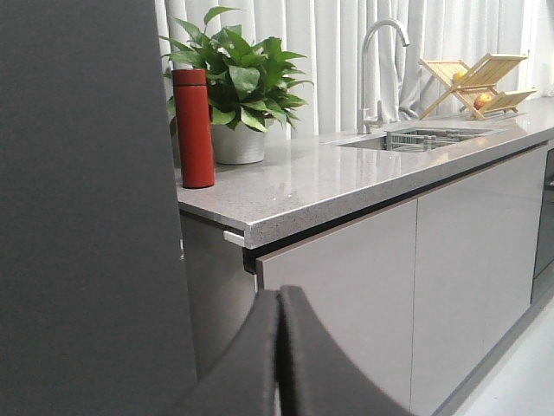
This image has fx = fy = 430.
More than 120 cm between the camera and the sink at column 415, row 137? Yep
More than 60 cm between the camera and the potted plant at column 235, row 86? Yep
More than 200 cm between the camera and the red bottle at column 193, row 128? Nope
